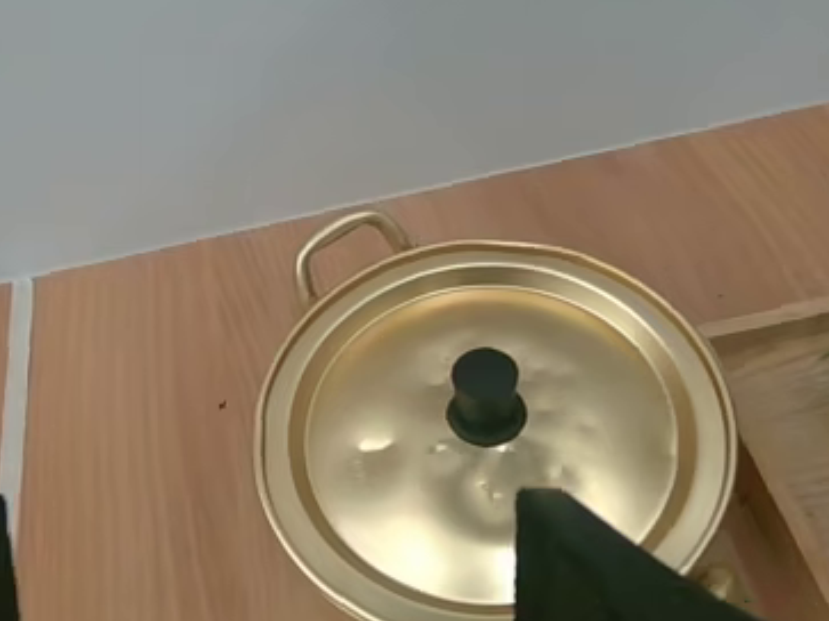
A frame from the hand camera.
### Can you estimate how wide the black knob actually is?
2.4 cm.

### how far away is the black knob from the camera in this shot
29.5 cm.

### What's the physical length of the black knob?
3.4 cm.

